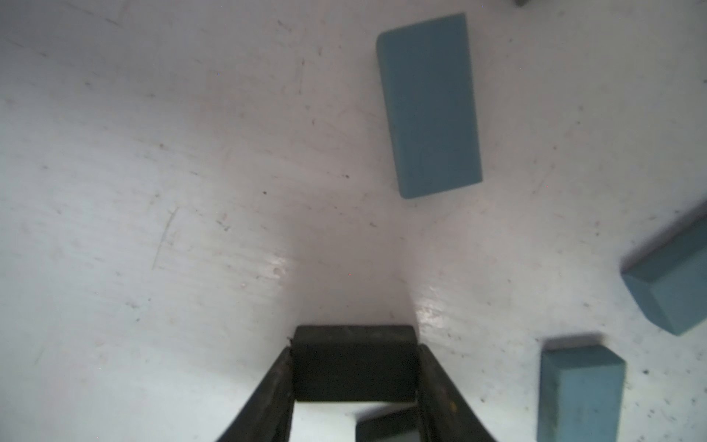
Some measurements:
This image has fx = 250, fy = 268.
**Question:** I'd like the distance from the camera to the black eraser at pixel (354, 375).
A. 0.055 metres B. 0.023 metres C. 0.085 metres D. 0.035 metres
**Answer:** C.

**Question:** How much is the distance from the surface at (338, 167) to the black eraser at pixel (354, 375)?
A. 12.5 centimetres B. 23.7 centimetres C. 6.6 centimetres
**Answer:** C.

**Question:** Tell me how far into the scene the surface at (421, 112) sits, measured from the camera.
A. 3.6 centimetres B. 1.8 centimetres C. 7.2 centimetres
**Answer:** C.

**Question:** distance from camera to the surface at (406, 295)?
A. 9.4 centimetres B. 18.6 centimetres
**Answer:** A.

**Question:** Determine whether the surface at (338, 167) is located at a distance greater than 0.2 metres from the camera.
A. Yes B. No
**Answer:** B.

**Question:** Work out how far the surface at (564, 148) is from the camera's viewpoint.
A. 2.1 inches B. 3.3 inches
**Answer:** B.

